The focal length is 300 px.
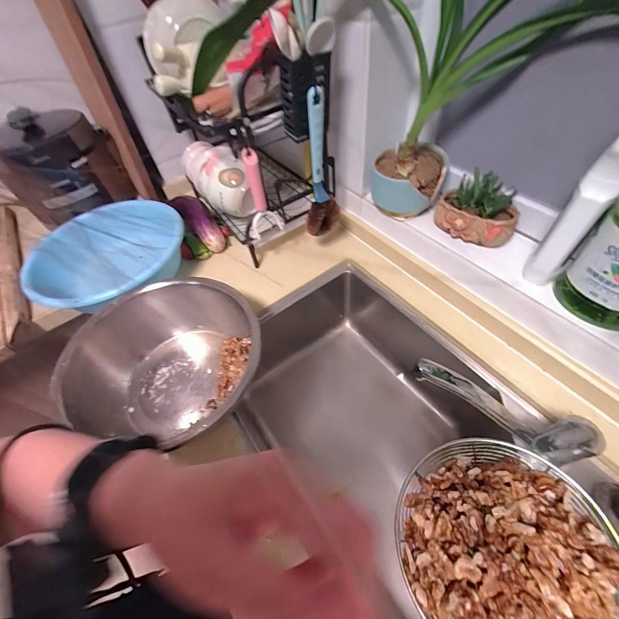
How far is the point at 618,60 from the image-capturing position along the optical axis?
41.9cm

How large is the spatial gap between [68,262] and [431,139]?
36.94 inches

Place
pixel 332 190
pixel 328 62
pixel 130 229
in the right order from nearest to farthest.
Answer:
1. pixel 328 62
2. pixel 332 190
3. pixel 130 229

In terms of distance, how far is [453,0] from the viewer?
0.43 metres

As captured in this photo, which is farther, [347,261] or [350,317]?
[350,317]

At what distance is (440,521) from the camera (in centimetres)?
24.0

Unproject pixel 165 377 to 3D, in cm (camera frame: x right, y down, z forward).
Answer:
(-27.5, 13.1, 57.7)

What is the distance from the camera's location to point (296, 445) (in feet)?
2.54

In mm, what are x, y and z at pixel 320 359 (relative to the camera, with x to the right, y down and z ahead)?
(33, 141, 860)

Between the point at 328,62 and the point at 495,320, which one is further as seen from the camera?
the point at 495,320

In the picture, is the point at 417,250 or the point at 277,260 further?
the point at 277,260

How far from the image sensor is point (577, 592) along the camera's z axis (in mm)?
205

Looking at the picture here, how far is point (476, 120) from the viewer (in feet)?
1.85

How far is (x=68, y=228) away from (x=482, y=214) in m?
0.98

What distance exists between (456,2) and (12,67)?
1.06 metres

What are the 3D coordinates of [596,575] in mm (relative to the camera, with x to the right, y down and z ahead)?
(192, 178, 203)

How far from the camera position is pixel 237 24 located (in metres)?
0.50

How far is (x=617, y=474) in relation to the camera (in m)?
0.44

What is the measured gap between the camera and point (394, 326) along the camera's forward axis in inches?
31.99

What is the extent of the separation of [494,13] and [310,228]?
0.43m

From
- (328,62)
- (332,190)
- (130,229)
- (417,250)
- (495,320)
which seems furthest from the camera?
(130,229)

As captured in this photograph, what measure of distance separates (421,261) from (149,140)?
2.841 feet

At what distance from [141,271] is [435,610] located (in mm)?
872
